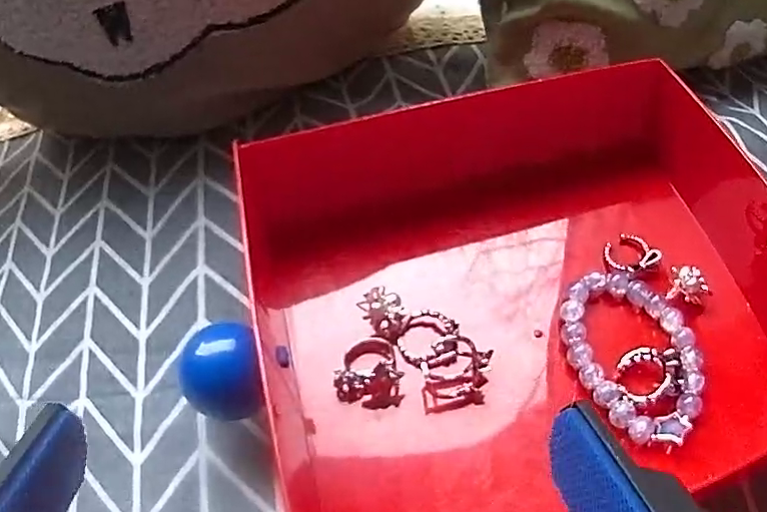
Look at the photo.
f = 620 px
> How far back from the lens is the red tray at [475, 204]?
27.6 centimeters
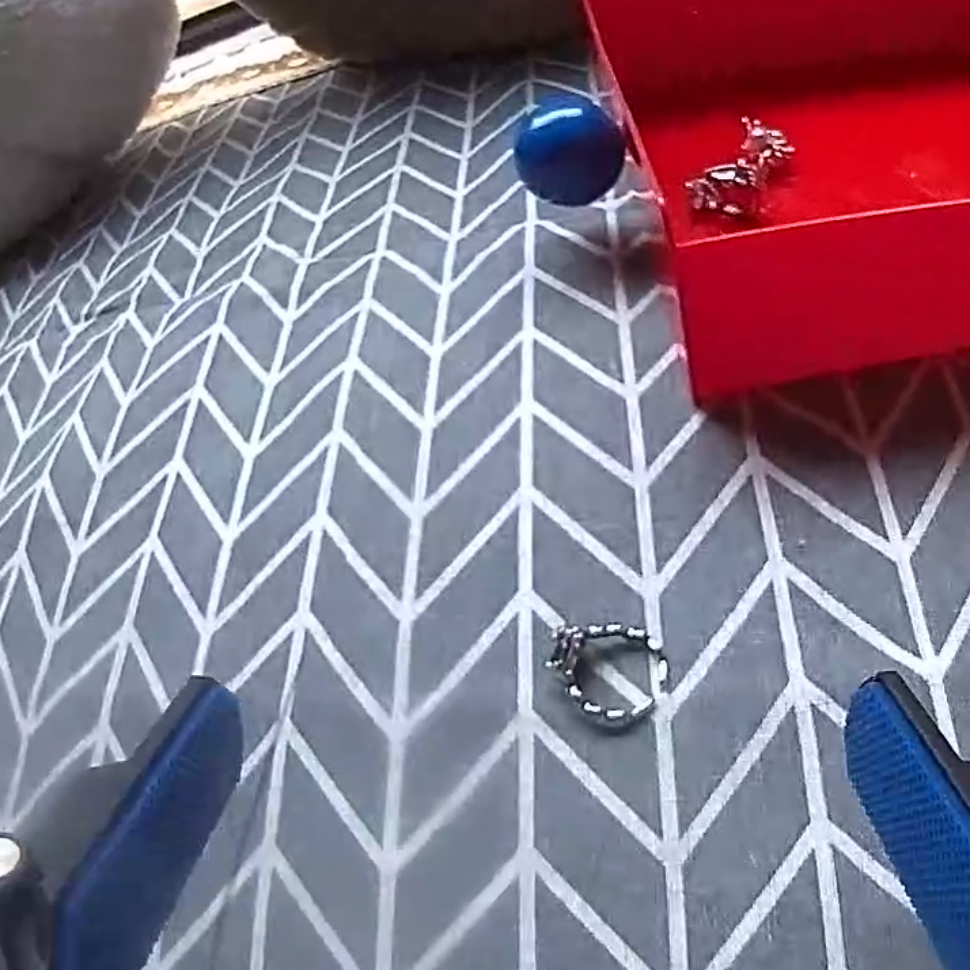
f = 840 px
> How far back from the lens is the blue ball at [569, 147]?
23.6 centimeters
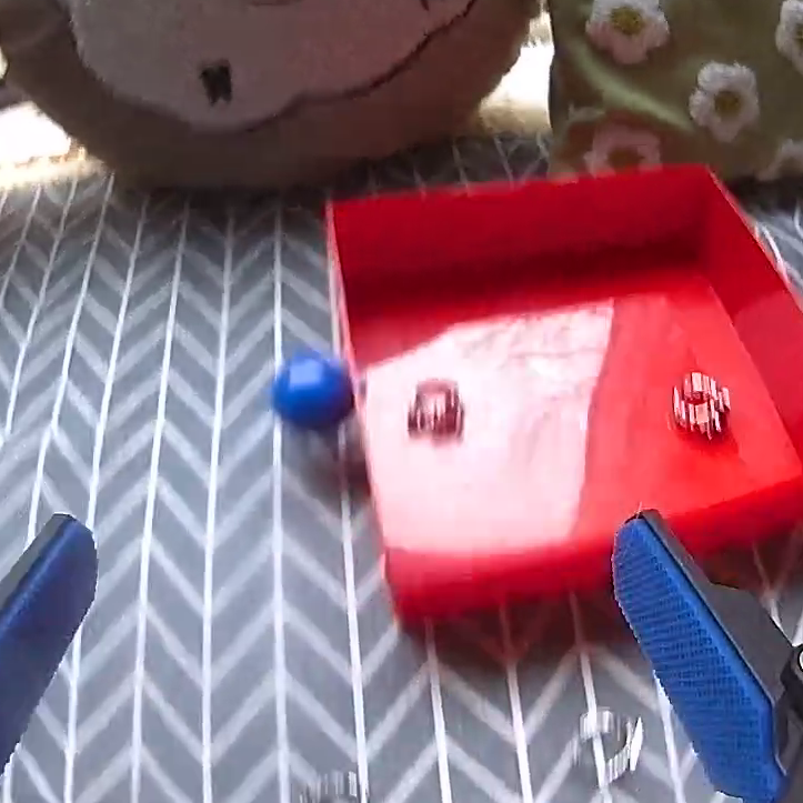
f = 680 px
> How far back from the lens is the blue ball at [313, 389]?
26.1 centimeters
